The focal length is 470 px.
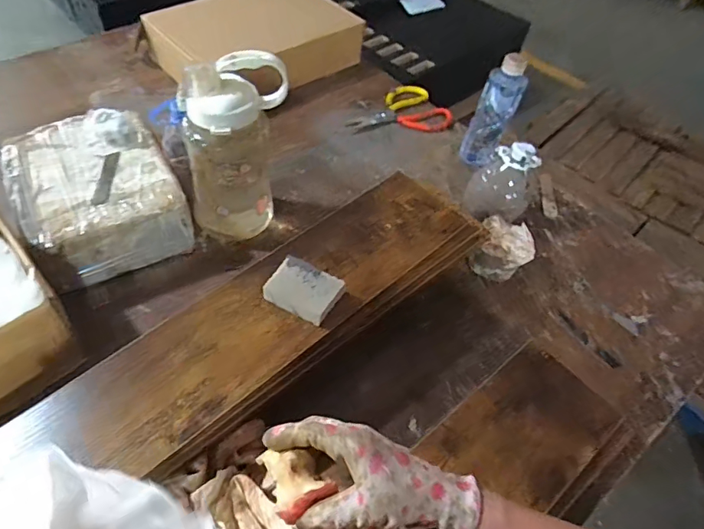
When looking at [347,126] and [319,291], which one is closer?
[319,291]

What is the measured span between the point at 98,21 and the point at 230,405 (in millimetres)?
2246

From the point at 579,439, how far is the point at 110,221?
1.891 ft

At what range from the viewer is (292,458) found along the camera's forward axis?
0.378 metres

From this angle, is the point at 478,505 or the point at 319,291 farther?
the point at 319,291

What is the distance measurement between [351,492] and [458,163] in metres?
0.644

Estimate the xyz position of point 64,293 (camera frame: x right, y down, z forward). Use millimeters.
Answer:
(-368, 37, 564)

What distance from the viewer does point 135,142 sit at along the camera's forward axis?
0.637m

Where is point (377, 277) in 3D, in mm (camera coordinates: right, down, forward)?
(27, 15, 533)

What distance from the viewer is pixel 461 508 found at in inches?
13.78

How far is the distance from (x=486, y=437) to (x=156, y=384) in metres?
0.328

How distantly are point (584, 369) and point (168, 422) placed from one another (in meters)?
0.512

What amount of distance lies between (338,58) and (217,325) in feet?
2.106

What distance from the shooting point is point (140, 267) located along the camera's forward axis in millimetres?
613

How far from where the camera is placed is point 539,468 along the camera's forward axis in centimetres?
46.9

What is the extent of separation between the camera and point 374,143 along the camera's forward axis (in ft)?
2.856

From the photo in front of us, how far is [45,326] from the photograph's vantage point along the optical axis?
456 mm

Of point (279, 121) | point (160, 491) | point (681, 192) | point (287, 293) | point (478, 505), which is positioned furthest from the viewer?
point (681, 192)

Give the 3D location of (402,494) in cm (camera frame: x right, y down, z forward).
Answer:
(3.7, 17.4, 34.9)

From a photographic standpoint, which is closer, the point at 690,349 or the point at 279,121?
the point at 690,349

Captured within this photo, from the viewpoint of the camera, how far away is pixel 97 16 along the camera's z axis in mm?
2045

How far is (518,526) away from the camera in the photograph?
0.348m

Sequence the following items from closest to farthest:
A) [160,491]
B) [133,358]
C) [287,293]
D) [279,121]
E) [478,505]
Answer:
[160,491], [478,505], [133,358], [287,293], [279,121]
